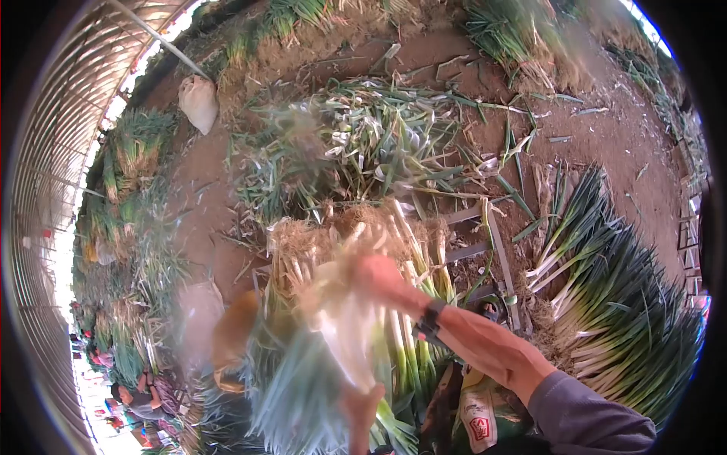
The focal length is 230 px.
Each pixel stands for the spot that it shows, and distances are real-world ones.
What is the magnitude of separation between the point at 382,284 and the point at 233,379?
122.0cm

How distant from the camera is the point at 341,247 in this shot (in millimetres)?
691

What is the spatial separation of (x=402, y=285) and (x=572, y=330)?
991mm

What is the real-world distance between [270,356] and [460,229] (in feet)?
3.367

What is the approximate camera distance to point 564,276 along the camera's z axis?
2.770ft

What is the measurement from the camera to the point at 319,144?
1.170 metres

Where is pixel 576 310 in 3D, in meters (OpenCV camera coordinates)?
(1.000, 0.345, 0.704)

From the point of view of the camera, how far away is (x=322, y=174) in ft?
4.074

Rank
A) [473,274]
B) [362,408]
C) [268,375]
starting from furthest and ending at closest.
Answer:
[473,274], [268,375], [362,408]

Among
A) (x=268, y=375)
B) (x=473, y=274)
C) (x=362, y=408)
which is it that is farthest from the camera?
(x=473, y=274)

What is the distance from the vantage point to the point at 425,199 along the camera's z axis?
116.6 centimetres

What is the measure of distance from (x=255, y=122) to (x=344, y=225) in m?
1.550

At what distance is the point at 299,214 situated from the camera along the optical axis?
1321mm

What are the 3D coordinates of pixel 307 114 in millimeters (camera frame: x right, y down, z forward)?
(-332, -720, 1216)

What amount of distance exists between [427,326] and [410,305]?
46 millimetres

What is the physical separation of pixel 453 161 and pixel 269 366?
1288 mm

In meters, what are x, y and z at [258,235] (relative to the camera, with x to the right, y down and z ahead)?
(-0.697, -0.011, 1.443)

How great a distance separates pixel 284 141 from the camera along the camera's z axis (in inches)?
49.02

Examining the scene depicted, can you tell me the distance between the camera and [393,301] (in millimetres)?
347

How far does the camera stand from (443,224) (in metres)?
0.878

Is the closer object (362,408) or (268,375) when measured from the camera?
(362,408)
